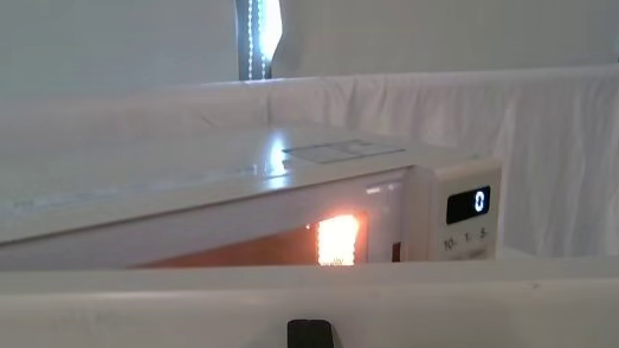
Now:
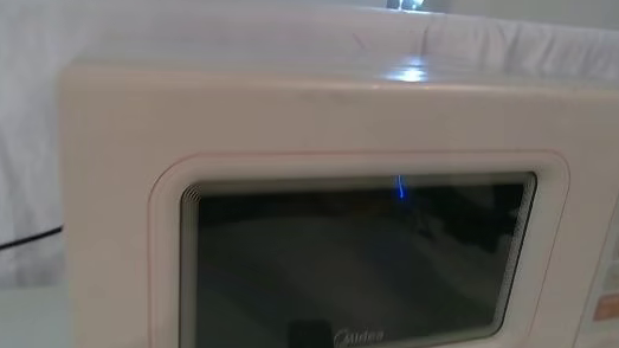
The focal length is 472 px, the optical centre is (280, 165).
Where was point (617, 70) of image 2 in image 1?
[445, 105]
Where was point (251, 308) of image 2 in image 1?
out of view
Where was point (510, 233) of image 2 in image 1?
hidden
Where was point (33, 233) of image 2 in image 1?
out of view
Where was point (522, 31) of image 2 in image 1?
[358, 84]
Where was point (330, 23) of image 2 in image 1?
[173, 105]
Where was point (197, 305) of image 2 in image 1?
out of view
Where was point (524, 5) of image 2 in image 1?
[364, 50]
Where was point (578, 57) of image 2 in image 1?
[410, 100]
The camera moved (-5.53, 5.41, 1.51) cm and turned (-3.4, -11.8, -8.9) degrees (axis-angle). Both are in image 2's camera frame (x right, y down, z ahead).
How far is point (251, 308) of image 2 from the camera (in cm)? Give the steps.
In image 1: out of view, so can't triangulate
Depth ≈ 26.5 cm
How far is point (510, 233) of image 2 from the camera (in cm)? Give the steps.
In image 1: hidden, so can't triangulate
Depth ≈ 30.6 cm
